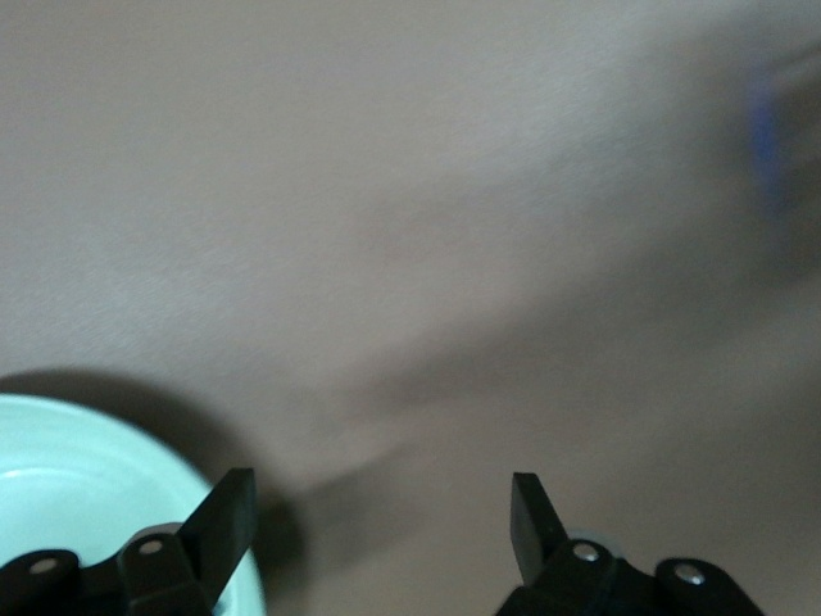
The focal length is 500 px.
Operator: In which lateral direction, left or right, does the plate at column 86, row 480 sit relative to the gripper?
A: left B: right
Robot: A
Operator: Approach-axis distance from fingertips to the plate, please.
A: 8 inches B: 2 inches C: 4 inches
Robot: B
